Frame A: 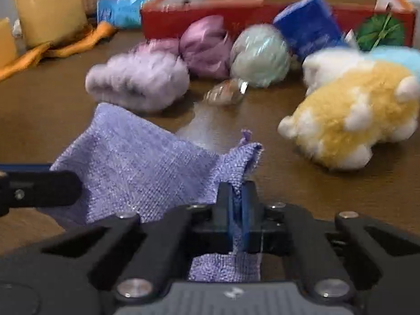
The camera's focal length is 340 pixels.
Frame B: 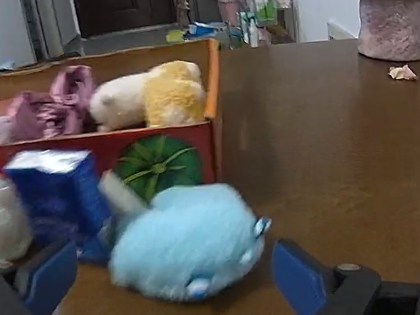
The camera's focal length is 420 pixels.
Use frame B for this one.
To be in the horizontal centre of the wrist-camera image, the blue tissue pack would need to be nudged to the right.
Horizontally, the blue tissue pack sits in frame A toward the right.
